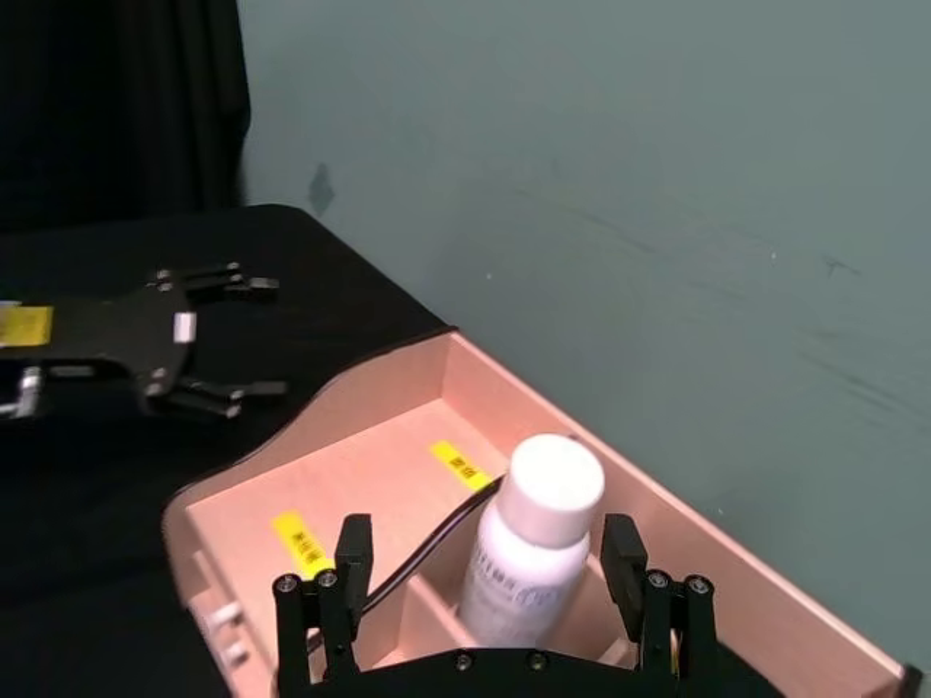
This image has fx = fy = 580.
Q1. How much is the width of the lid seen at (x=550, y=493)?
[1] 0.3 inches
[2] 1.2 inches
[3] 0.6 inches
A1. [2]

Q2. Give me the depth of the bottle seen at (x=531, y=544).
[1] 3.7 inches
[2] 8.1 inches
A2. [2]

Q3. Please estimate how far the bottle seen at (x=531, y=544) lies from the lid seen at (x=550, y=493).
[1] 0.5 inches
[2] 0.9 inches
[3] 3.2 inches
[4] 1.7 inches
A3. [2]

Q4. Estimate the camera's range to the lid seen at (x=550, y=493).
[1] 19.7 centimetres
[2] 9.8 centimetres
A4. [1]

